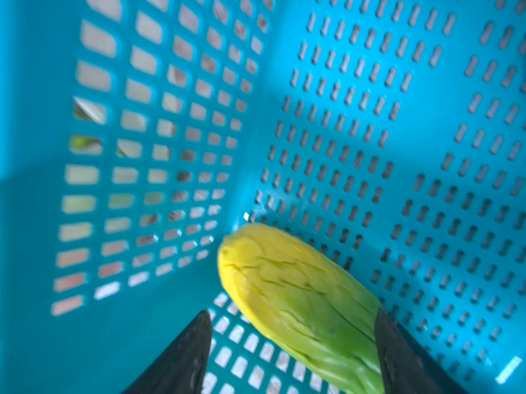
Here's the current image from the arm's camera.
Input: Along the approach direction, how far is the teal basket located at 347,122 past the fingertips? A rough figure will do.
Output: 8 centimeters
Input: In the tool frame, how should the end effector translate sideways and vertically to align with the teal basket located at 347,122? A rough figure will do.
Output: 3 centimeters right, then 6 centimeters up
